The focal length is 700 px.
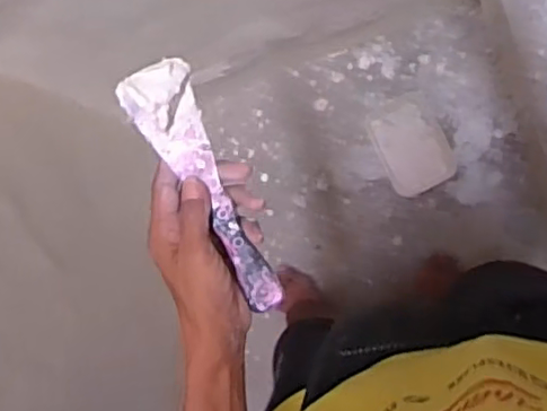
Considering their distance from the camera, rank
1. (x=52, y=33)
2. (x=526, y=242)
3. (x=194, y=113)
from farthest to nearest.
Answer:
(x=526, y=242) > (x=52, y=33) > (x=194, y=113)

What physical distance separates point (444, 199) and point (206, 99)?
1.906ft

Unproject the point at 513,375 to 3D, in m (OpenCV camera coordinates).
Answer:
(0.149, 0.106, 0.427)

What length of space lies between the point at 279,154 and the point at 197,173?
1.054 meters

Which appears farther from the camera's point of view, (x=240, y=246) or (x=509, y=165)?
(x=509, y=165)

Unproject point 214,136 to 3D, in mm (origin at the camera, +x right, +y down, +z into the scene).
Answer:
(-131, -156, 1580)

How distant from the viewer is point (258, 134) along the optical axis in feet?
5.207

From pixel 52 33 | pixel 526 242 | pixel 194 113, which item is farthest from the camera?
pixel 526 242

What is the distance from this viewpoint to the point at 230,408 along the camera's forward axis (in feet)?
1.704

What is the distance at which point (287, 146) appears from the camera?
1.582m

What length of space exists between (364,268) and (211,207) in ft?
3.491

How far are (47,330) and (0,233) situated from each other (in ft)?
0.465

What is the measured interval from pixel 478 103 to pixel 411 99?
14.5 centimetres

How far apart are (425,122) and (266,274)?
104.9 cm

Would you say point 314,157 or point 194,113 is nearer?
point 194,113

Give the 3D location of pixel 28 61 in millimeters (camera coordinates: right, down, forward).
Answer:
(-336, -198, 980)

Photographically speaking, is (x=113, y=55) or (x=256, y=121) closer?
(x=113, y=55)

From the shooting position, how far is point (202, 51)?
1.153 metres

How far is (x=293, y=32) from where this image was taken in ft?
3.924

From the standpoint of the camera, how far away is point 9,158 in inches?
38.40

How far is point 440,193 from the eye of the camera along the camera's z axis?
61.95 inches

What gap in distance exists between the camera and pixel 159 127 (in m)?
0.520

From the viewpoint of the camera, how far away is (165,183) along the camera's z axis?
532 mm
